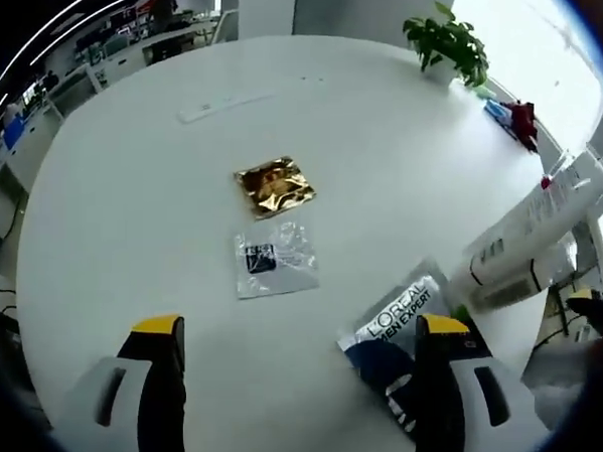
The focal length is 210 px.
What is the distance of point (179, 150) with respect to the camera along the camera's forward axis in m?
0.221

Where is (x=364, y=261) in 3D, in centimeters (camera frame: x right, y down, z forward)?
(5.3, 3.0, 17.2)

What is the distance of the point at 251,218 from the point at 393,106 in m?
0.340

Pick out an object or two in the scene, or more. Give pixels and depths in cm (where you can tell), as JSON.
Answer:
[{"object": "tube", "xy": [538, 228]}, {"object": "round white table", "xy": [125, 182], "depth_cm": 19.1}, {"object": "potted plant", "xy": [447, 39]}, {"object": "clear sachet", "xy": [274, 259]}, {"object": "gold sachet", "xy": [274, 185], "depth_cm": 20.2}]

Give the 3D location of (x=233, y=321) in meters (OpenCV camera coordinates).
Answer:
(-0.050, 0.070, 0.140)

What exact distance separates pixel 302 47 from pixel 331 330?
74.7cm

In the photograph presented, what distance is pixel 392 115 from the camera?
307 millimetres

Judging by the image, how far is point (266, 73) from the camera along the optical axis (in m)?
0.354

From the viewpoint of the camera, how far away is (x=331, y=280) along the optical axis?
16.2 centimetres

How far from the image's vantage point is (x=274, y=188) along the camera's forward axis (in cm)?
20.1

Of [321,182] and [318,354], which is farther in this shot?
[321,182]

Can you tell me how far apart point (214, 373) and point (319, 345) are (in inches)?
3.16

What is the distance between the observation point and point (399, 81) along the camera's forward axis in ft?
1.419

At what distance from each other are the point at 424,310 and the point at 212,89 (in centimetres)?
45.1

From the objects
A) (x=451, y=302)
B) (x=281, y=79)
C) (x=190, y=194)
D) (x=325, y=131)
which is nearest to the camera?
(x=451, y=302)

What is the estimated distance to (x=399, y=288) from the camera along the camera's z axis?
16.2 centimetres

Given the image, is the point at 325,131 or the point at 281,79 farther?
the point at 281,79

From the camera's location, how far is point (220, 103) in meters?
0.281
